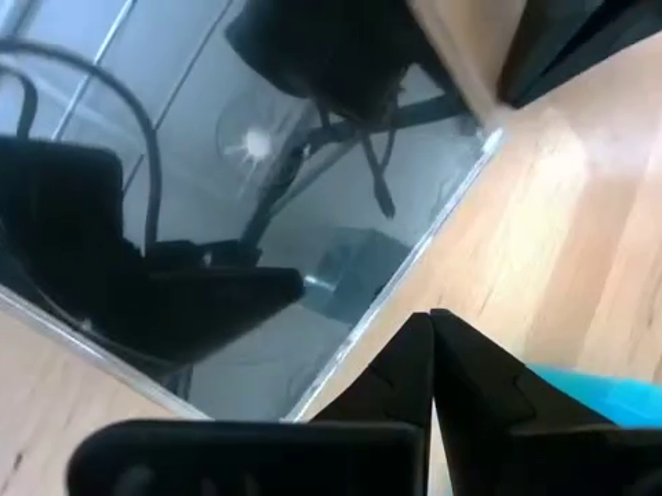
Euclidean pixel (526, 112)–pixel (490, 386) (inches): 6.5
pixel (581, 132) distance from lens (inches): 8.4
pixel (24, 414) z-depth (inches): 4.4
distance camera to pixel (392, 367) (inches): 2.9
pixel (526, 112)-pixel (490, 386) closer to camera: pixel (490, 386)
pixel (59, 80) range from camera (inches): 4.3
pixel (606, 121) camera depth (inches): 8.8
pixel (392, 367) → pixel (24, 414) length (inches): 3.7
